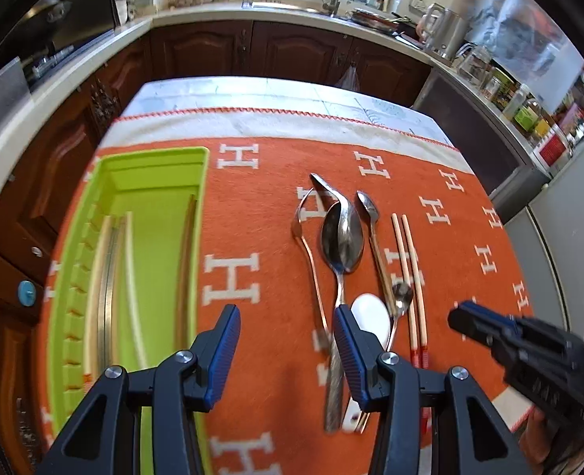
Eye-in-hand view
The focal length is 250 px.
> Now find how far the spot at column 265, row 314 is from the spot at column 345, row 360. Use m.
~0.108 m
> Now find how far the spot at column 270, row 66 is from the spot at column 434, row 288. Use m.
~0.887 m
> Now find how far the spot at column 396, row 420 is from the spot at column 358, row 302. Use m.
~0.159 m
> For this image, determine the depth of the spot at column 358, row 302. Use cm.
It's roughly 20.3 cm from the lens.
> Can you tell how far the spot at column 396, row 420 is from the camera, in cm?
Somewhere near 4.7 cm.
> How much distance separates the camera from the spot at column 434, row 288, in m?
I'd say 0.232 m.
